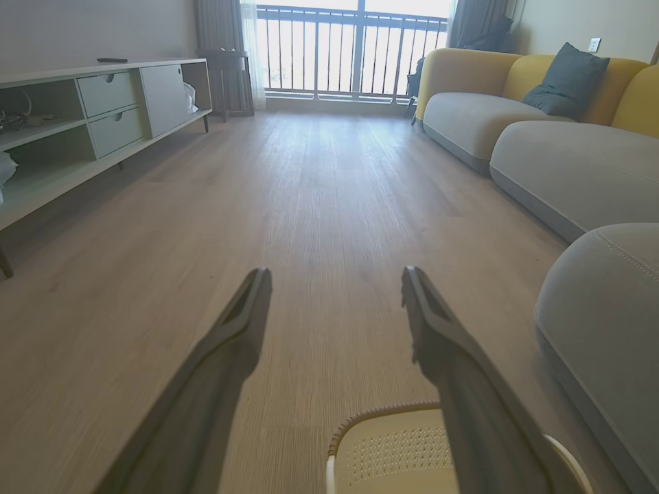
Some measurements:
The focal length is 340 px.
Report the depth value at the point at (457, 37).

9.4ft.

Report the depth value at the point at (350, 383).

2.3ft.

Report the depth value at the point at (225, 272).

3.3ft.

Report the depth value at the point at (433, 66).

8.0ft.

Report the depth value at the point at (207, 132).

8.1ft.

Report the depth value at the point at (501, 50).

9.0ft.

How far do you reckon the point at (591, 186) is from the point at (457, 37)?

8.3ft.

